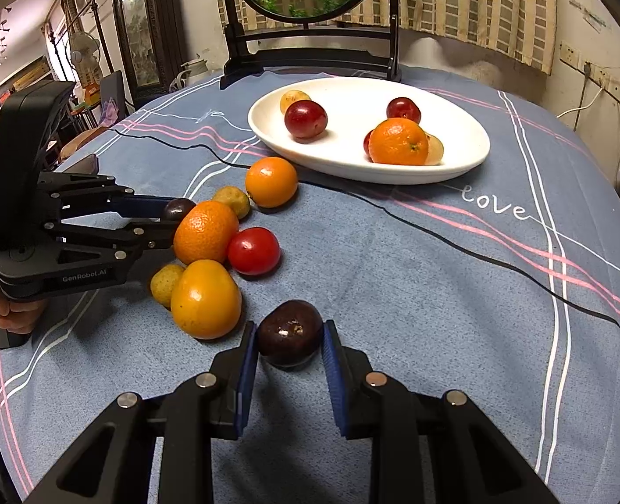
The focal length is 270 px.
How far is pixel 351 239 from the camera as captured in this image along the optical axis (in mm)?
173

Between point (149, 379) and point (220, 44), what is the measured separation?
1.637 m

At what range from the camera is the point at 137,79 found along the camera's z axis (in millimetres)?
1272

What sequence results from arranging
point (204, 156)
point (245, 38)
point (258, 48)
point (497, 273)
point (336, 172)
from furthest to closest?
1. point (258, 48)
2. point (245, 38)
3. point (204, 156)
4. point (336, 172)
5. point (497, 273)

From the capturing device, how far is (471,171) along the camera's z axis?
219mm

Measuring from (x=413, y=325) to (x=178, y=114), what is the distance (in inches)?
18.13

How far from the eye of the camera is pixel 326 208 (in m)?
0.192

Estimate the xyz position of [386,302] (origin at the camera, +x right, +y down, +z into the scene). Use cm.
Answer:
(4.3, 2.8, 14.3)

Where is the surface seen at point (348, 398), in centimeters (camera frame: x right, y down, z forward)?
(1.2, 4.3, 7.0)

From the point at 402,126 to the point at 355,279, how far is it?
113 mm

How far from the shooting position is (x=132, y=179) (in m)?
0.255

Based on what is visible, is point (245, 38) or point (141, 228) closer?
point (141, 228)

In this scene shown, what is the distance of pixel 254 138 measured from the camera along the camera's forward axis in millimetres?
282

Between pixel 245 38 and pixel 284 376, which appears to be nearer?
pixel 284 376

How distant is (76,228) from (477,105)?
509 millimetres

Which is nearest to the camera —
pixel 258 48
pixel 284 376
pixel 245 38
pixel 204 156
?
pixel 284 376

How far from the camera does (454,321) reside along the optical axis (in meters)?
0.130

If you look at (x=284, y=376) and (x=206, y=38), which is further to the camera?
(x=206, y=38)

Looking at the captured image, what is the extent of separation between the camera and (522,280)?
137 millimetres

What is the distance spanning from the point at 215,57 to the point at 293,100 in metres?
1.443

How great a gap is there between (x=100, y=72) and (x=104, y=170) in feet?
7.343

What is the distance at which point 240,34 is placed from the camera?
443mm

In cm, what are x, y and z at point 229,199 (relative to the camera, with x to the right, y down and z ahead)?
(-5.6, -3.7, 18.1)
